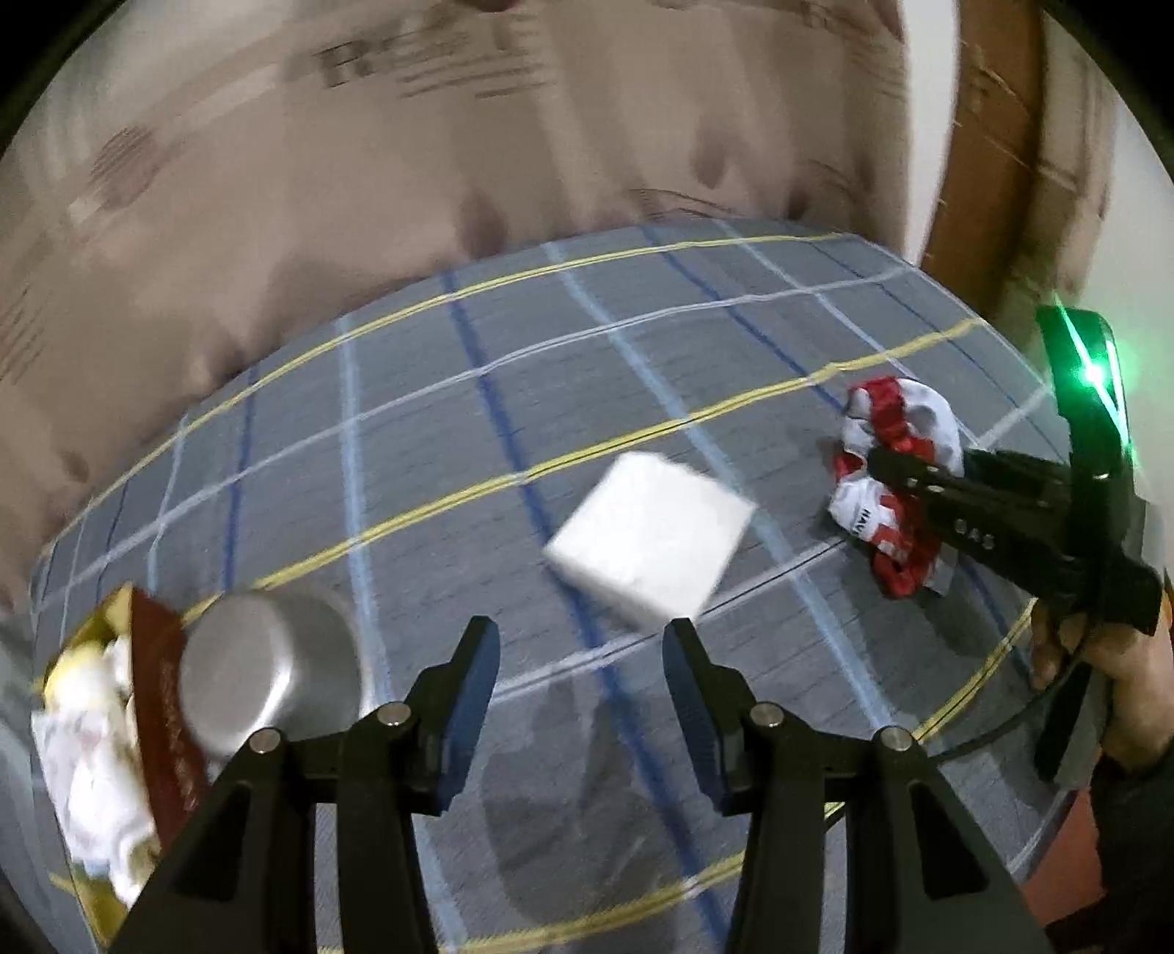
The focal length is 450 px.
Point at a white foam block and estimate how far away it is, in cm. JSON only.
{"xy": [650, 541], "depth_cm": 18.2}
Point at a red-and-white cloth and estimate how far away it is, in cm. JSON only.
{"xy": [907, 415], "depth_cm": 19.3}
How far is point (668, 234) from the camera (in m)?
0.408
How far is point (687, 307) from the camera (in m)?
0.335
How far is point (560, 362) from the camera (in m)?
0.305
